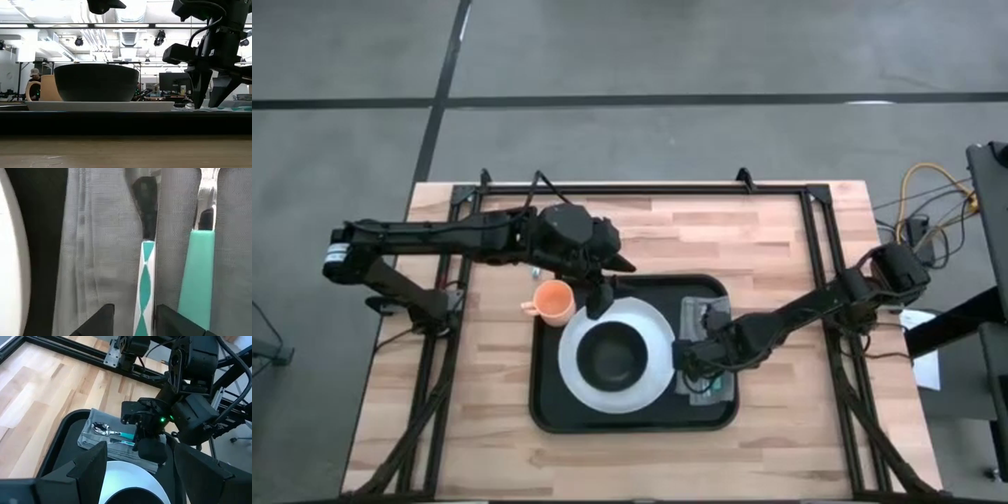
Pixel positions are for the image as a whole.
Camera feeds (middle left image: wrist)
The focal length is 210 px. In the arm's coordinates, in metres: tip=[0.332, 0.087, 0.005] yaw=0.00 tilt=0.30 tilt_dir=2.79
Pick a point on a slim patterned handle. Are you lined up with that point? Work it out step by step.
Slim patterned handle: pixel (141, 293)
Spot straight below the gripper: (139, 315)
Offset right in the picture ~ 0.000 m
Offset up in the picture ~ 0.011 m
Picture right, in the arm's axes = (cos(yaw), sin(yaw)) = (cos(0.00), sin(0.00)) = (1.000, 0.000)
Picture up, in the arm's axes = (-sin(yaw), cos(yaw)) = (0.000, 1.000)
Move = offset right * picture right + offset up * picture up = 0.000 * (1.000, 0.000) + 0.011 * (0.000, 1.000) = (0.000, 0.011) m
Target = tip + move = (0.332, 0.087) + (0.000, 0.011) = (0.332, 0.098) m
Distance to move = sqrt(0.000**2 + 0.011**2) = 0.011 m
Lined up (within 0.02 m)? 0.011 < 0.02, so yes
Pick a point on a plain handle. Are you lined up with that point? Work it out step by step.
Plain handle: pixel (200, 266)
Spot straight below the gripper: (139, 315)
Offset right in the picture ~ 0.027 m
Offset up in the picture ~ 0.026 m
Picture right, in the arm's axes = (cos(yaw), sin(yaw)) = (cos(0.00), sin(0.00)) = (1.000, 0.000)
Picture up, in the arm's axes = (-sin(yaw), cos(yaw)) = (0.000, 1.000)
Move = offset right * picture right + offset up * picture up = 0.027 * (1.000, 0.000) + 0.026 * (0.000, 1.000) = (0.027, 0.026) m
Target = tip + move = (0.332, 0.087) + (0.027, 0.026) = (0.359, 0.113) m
Distance to move = sqrt(0.027**2 + 0.026**2) = 0.037 m
Lined up (within 0.02 m)? 0.037 >= 0.02, so no
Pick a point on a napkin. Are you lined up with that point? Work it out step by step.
Napkin: pixel (87, 261)
Spot straight below the gripper: (139, 315)
Offset right in the picture ~ -0.031 m
Offset up in the picture ~ 0.026 m
Picture right, in the arm's axes = (cos(yaw), sin(yaw)) = (cos(0.00), sin(0.00)) = (1.000, 0.000)
Picture up, in the arm's axes = (-sin(yaw), cos(yaw)) = (0.000, 1.000)
Move = offset right * picture right + offset up * picture up = -0.031 * (1.000, 0.000) + 0.026 * (0.000, 1.000) = (-0.031, 0.026) m
Target = tip + move = (0.332, 0.087) + (-0.031, 0.026) = (0.301, 0.113) m
Distance to move = sqrt((-0.031)**2 + 0.026**2) = 0.040 m
Lined up (within 0.02 m)? 0.040 >= 0.02, so no
